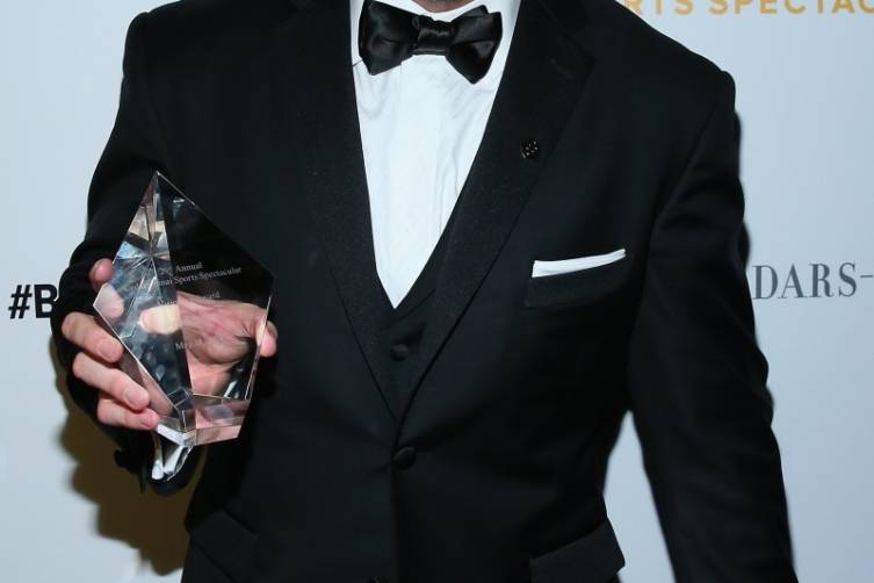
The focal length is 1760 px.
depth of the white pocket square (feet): 5.1
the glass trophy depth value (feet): 4.6
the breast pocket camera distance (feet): 5.1
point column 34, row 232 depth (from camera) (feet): 6.1
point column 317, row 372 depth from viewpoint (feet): 5.1
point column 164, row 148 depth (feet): 5.2
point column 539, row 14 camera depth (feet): 5.3
